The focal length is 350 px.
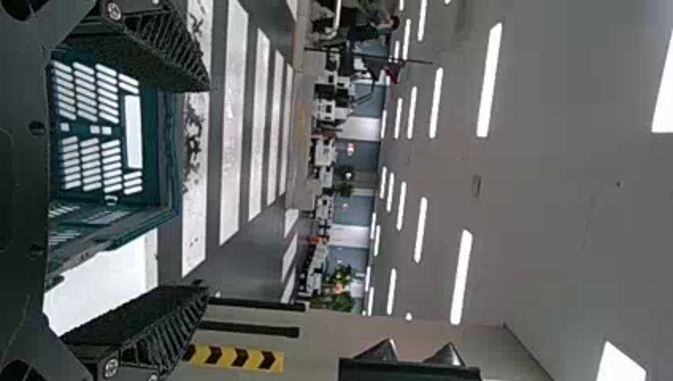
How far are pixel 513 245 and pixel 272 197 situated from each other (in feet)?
11.429

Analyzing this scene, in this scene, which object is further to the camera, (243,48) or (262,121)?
(262,121)

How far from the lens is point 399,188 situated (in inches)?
373.58

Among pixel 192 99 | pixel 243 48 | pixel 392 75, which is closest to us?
pixel 192 99

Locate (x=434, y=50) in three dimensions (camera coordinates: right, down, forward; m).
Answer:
(1.955, -2.794, 6.888)

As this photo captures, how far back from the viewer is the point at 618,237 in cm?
194.1

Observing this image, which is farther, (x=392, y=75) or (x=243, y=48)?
(x=392, y=75)

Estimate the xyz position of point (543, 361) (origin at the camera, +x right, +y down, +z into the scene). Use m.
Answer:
(1.529, 1.276, 2.520)

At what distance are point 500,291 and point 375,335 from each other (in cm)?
134.7

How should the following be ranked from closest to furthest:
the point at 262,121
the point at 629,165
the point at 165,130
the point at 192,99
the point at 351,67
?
the point at 165,130 < the point at 629,165 < the point at 192,99 < the point at 262,121 < the point at 351,67

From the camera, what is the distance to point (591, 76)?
2298 mm

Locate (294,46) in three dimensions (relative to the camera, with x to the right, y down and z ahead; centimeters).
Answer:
(-74.6, -251.1, 606.2)

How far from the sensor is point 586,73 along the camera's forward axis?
7.708ft

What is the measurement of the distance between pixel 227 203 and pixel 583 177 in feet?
9.563

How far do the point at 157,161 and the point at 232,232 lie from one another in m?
3.303

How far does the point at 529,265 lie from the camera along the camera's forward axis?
2.828 meters

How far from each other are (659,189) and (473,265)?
7.999 feet

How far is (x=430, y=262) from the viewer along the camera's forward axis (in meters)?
5.825

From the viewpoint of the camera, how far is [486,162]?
3890 mm

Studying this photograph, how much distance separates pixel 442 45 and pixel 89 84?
6.785 metres

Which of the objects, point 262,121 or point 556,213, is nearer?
point 556,213

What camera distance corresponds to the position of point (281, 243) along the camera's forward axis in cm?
667.5

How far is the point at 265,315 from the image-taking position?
3037 mm
